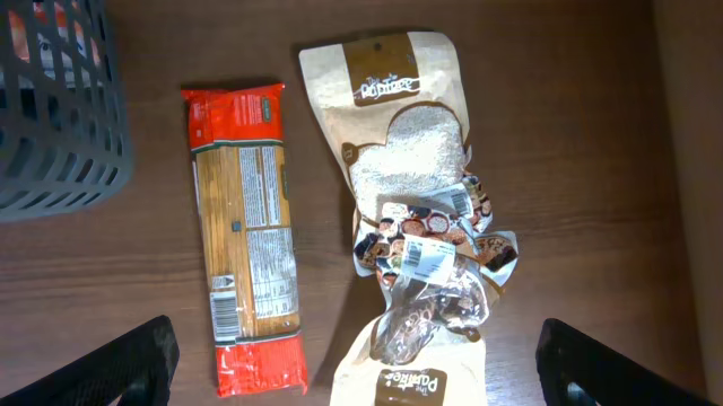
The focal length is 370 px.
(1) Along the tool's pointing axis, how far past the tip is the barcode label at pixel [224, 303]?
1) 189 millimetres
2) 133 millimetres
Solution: 1
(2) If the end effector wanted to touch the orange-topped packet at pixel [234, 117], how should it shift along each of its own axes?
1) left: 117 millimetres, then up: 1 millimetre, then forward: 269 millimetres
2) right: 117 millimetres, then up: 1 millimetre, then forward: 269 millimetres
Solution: 1
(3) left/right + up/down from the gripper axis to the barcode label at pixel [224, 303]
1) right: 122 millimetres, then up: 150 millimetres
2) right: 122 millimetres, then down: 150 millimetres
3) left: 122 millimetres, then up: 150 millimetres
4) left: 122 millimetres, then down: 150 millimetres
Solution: 4
